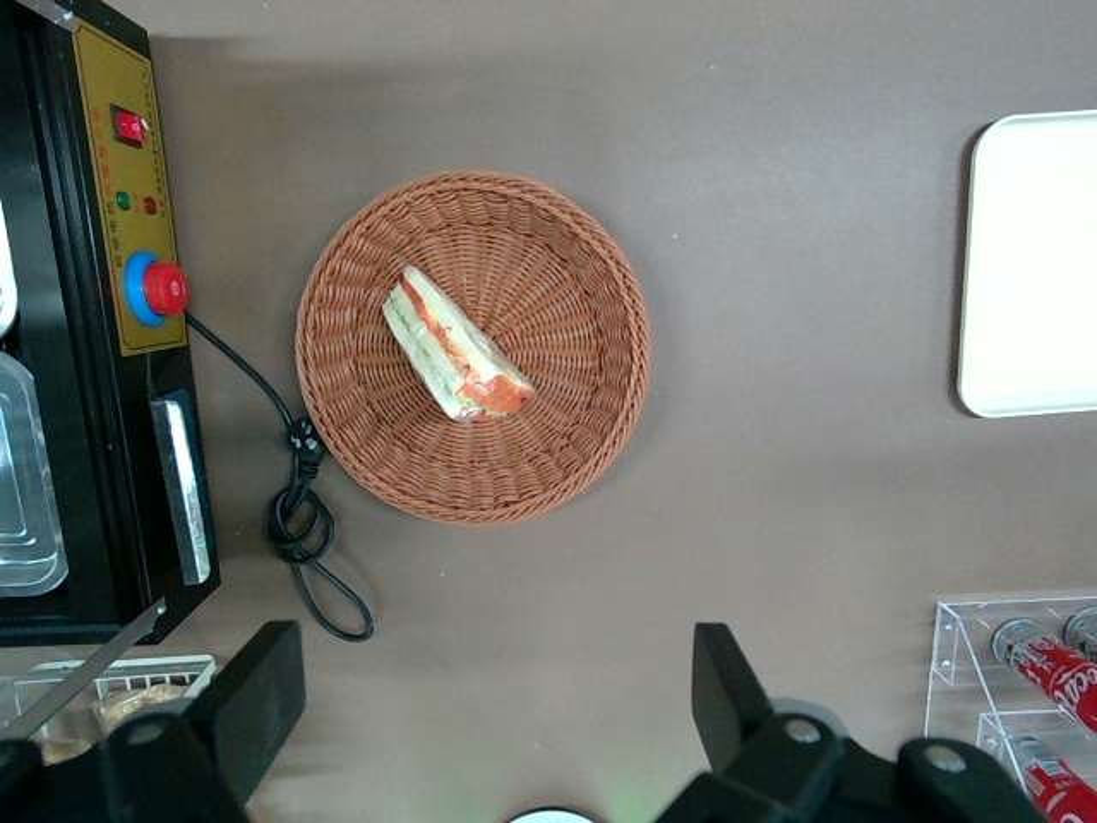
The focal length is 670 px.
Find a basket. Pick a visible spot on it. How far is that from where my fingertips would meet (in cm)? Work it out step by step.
Where the fingertips would meet: at (503, 633), depth: about 16.3 cm
Basket: at (535, 273), depth: about 57.5 cm
Ahead = object depth - fingertip depth = 57.5 - 16.3 = 41.2 cm
Right of the fingertips: about -0.3 cm
Down from the fingertips: about -17.9 cm
Straight-line distance = sqrt(ahead^2 + right^2 + down^2) = sqrt(41.2^2 + (-0.3)^2 + (-17.9)^2) = 44.9 cm
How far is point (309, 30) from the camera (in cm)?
54.7
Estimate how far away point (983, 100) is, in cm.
57.1
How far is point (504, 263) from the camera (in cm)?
57.3
